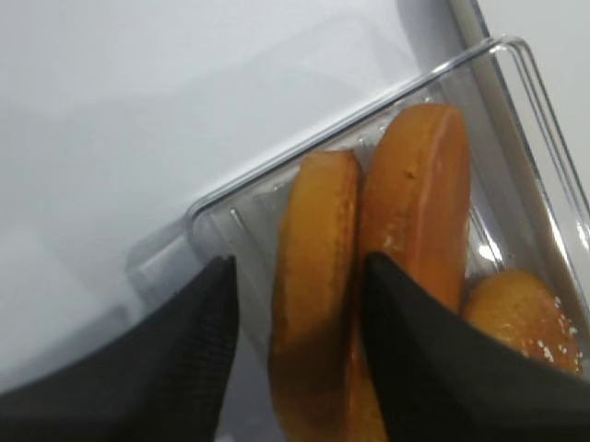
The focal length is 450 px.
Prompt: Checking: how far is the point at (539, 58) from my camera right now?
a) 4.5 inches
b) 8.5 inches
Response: b

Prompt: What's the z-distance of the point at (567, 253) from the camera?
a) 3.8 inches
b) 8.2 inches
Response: b

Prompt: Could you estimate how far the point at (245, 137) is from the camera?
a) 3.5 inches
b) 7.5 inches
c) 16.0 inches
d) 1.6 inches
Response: b

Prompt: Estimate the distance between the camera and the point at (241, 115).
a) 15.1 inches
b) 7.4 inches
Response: b

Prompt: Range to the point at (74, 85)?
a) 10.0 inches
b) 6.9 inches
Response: b

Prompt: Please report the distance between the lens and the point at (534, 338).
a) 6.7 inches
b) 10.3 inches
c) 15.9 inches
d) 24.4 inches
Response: a

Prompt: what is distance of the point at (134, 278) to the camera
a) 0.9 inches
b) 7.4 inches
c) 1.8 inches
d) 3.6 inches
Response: b

